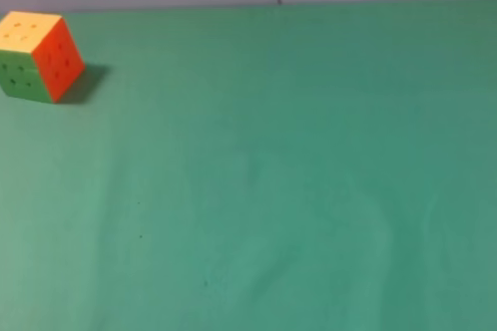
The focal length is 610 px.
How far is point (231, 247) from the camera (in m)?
0.450
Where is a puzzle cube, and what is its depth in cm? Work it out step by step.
Position in the image: (31, 54)
Edge pixels: (9, 13), (59, 98)
Apparent size = sqrt((59 - 9)^2 + (98 - 13)^2) = 99 px
Real size: about 9.0 cm
Distance from the camera = focal length * real size / apparent size = 610 * 9.0 / 99 = 55.5 cm
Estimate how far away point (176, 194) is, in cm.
48.8
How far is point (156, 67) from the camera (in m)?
0.600
